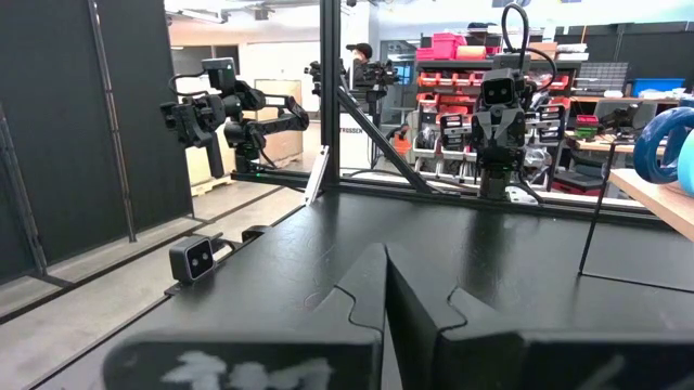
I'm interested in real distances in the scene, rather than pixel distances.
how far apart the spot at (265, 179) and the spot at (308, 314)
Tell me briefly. That's roughly 58.4 cm.
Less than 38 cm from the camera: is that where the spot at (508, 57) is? nope
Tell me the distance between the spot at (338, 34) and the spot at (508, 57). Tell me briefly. I'd say 34.6 cm.
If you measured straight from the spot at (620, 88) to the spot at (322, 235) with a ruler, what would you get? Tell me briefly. That's roughly 403.5 cm.
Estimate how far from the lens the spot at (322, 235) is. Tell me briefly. 58.5 cm from the camera.
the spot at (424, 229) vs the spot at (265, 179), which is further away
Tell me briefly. The spot at (265, 179) is further away.
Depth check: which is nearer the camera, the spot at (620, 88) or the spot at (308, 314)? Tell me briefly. The spot at (308, 314) is the nearer one.
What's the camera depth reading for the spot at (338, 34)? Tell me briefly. The camera is 73.8 cm from the spot at (338, 34).
